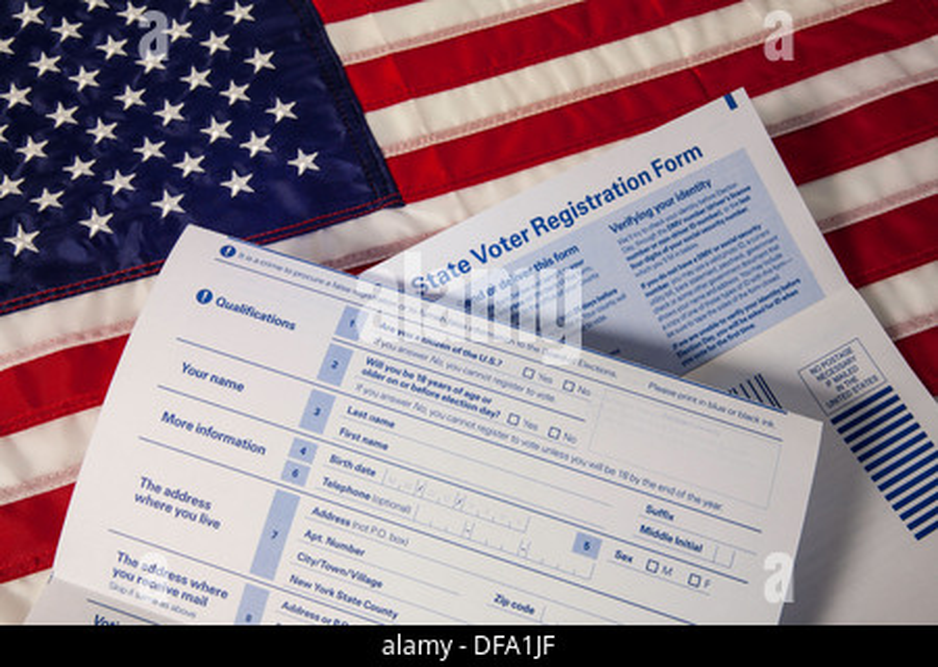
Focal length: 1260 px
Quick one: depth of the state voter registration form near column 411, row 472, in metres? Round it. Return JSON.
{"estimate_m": 0.39}
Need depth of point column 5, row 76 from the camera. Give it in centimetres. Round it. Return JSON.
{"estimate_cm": 46}
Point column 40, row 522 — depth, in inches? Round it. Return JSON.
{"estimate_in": 16}
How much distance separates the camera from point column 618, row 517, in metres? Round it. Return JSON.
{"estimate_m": 0.38}
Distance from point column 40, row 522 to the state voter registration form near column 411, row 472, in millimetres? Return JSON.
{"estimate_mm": 126}
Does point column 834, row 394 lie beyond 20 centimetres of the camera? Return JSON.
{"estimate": true}
